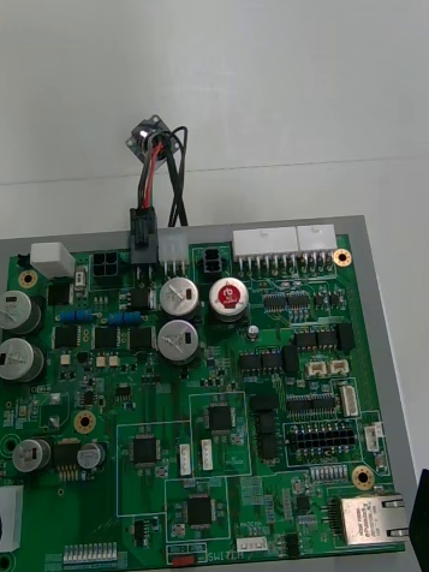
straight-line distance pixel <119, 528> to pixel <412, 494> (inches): 5
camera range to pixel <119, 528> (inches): 8
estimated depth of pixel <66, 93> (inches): 18
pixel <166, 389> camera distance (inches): 9
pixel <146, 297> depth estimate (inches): 9
